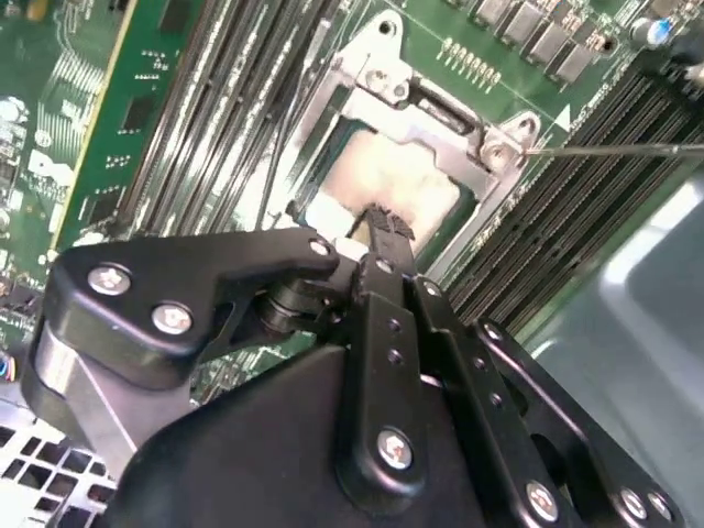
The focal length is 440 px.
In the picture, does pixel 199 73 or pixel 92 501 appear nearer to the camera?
pixel 199 73

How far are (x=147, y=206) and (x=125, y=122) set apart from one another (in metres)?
0.039

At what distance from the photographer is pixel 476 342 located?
102mm

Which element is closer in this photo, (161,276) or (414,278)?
(161,276)

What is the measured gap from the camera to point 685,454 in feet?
0.389

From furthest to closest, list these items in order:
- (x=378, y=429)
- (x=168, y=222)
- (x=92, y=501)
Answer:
(x=92, y=501) > (x=168, y=222) > (x=378, y=429)

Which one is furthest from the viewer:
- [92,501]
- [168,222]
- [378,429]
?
[92,501]

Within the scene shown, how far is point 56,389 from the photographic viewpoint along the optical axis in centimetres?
7.2

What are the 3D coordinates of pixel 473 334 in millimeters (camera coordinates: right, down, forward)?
(33, 19, 115)

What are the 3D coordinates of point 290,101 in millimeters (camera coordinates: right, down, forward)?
(-19, -52, 140)

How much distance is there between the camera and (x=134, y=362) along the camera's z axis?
0.065 meters

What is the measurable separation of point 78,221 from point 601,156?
0.171 m

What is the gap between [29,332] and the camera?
187 mm

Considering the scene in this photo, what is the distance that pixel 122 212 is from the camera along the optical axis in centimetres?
15.4

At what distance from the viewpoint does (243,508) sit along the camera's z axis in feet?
0.170

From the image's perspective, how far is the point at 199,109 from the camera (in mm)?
140

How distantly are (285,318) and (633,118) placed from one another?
0.426 feet

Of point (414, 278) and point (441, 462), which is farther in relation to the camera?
point (414, 278)

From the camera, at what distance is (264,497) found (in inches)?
2.14

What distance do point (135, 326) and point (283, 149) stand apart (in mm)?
96

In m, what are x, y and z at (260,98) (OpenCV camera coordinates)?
(-0.029, -0.052, 0.139)

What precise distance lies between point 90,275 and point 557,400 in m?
0.099

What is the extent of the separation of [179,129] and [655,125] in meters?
0.158
